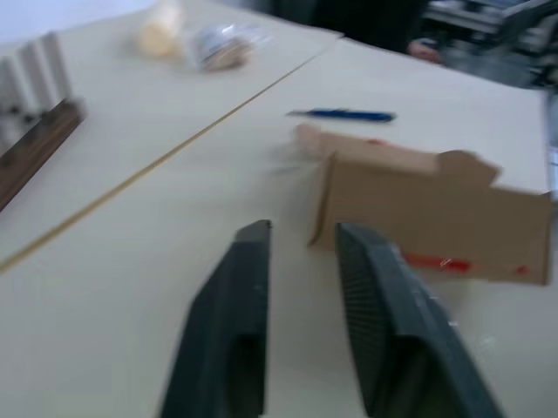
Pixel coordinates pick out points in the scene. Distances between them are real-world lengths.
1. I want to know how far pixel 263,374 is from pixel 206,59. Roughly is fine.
roughly 52 cm
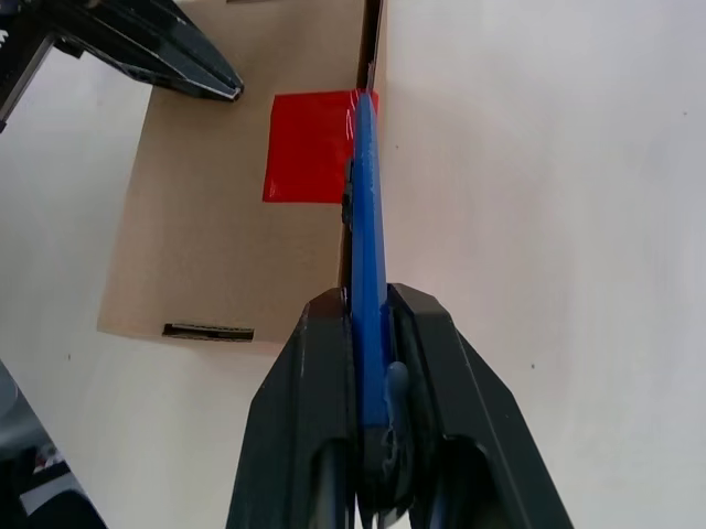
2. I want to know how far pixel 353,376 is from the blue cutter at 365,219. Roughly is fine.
roughly 4 cm
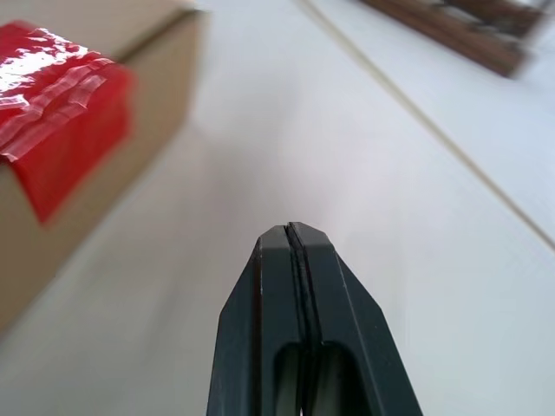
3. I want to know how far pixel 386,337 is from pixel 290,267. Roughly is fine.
roughly 2 cm
